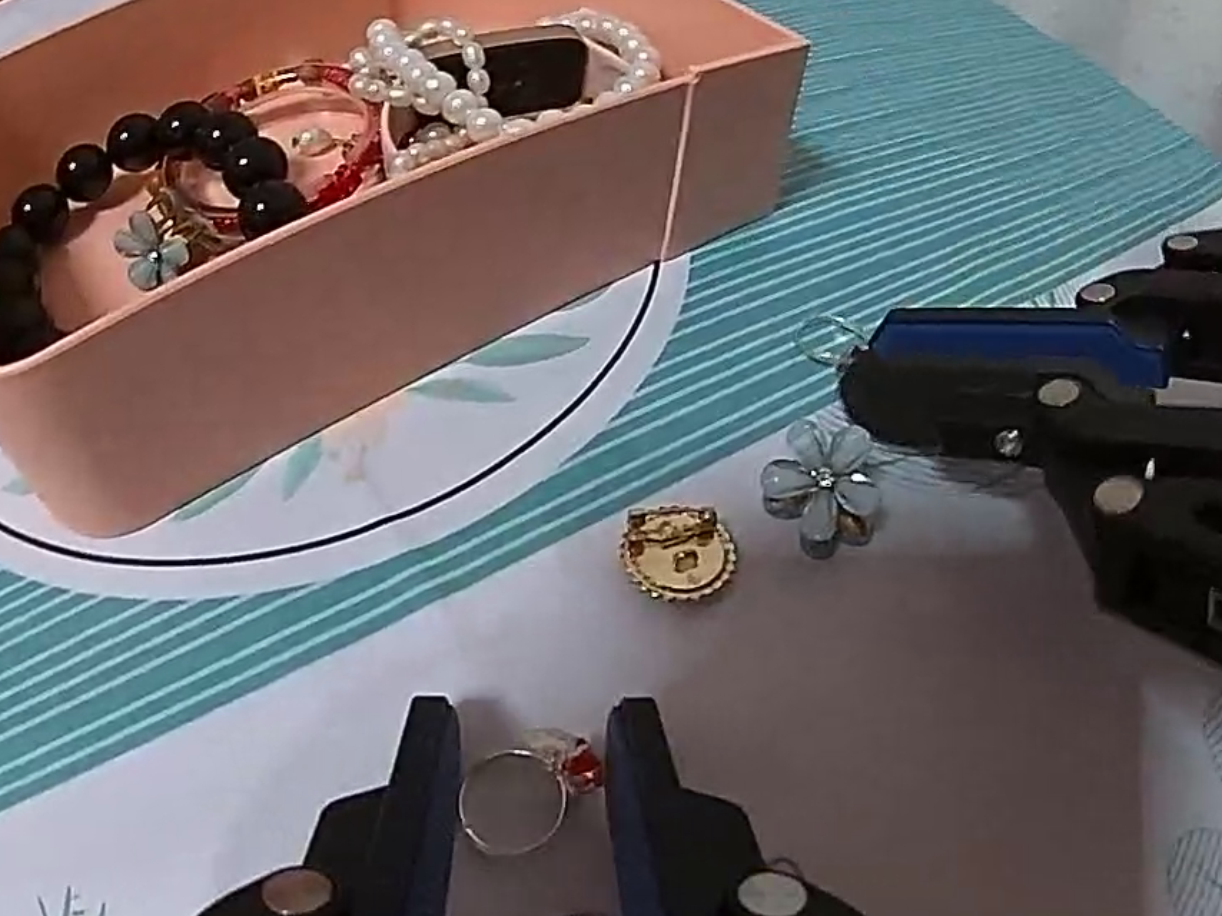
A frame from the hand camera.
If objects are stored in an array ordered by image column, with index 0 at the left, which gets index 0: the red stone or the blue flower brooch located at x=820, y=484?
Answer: the red stone
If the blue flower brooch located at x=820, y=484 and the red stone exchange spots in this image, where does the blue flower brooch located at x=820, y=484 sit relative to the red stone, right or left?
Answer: left
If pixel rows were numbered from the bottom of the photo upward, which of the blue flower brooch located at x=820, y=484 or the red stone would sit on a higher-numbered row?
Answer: the blue flower brooch
